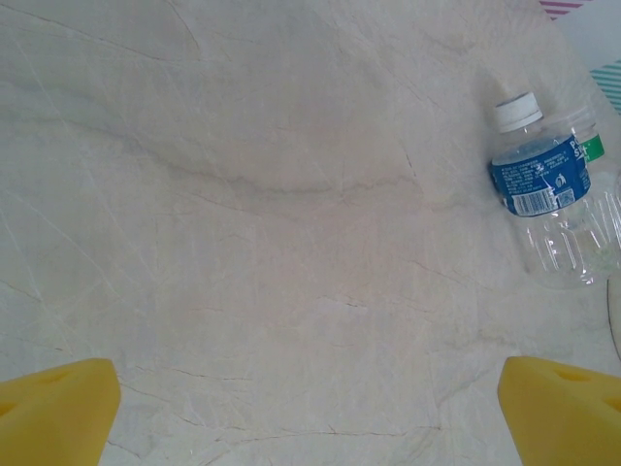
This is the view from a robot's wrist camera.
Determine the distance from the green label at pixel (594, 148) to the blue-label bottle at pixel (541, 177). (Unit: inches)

3.8

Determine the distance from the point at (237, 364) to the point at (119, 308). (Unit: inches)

2.7

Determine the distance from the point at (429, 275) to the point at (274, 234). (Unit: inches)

5.2

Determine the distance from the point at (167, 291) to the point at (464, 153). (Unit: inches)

10.0

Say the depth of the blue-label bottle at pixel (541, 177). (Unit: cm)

28.6

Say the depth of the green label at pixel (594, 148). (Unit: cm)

33.4

